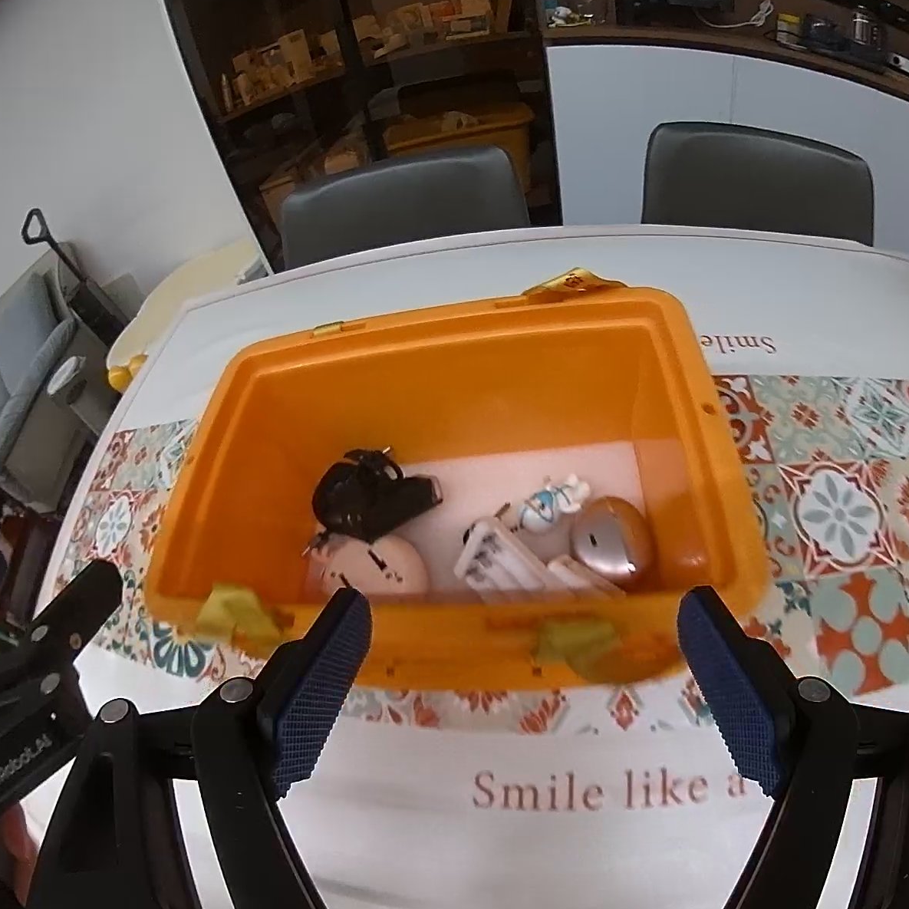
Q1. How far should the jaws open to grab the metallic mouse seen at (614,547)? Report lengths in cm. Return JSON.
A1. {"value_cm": 5.7}

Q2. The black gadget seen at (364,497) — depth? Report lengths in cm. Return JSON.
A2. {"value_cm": 32.0}

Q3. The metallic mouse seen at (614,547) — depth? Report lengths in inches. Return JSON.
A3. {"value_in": 11.2}

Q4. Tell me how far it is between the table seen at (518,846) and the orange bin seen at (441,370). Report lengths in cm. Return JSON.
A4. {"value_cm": 30.3}

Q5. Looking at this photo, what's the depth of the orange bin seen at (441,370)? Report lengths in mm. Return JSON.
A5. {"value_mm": 290}

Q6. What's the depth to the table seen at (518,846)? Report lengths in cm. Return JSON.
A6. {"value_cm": 22.1}

